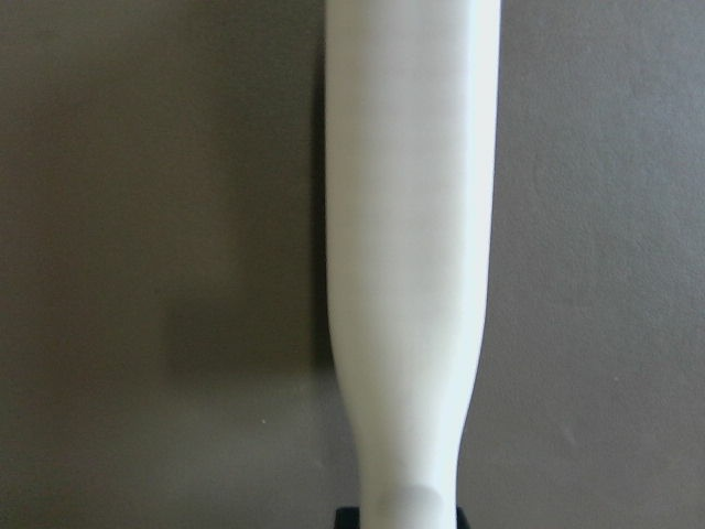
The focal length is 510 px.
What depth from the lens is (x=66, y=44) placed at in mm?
170

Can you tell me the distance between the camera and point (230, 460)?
18.7cm

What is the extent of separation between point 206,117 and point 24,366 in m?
0.110

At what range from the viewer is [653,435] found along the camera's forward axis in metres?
0.189

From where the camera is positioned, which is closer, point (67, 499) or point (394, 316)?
point (394, 316)

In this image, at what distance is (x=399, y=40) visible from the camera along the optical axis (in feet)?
0.377

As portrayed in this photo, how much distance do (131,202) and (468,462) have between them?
153 mm

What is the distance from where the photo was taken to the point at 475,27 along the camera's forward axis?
119 millimetres

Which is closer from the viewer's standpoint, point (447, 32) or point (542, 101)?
point (447, 32)

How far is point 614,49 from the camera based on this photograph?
17.3cm

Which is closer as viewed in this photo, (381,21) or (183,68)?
(381,21)

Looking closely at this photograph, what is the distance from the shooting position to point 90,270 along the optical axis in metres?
0.179

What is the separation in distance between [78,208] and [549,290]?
168 mm

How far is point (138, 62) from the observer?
0.562ft

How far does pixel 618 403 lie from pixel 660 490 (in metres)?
0.039

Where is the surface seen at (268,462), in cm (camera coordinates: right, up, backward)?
(-3.2, -7.3, -18.8)

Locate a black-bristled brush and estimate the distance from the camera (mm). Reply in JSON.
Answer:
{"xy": [409, 220], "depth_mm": 116}

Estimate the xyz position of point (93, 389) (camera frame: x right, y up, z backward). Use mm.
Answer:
(-94, -46, -183)
